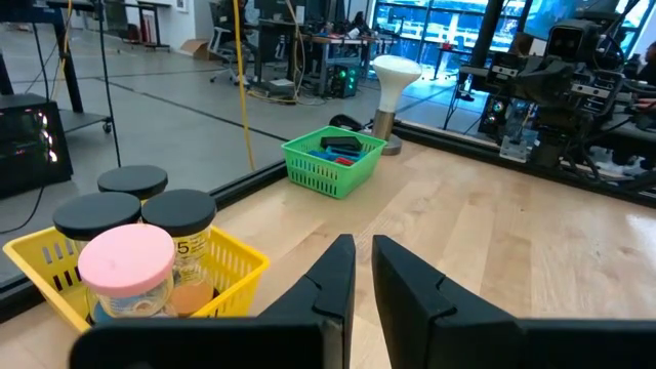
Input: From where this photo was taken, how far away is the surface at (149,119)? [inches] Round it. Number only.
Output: 121
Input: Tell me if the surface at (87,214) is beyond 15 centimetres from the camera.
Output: yes
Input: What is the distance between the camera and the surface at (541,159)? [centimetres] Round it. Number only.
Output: 65
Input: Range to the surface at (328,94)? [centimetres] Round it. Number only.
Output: 462
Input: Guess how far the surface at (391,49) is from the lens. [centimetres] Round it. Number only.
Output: 430
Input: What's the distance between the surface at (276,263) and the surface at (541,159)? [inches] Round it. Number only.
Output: 23
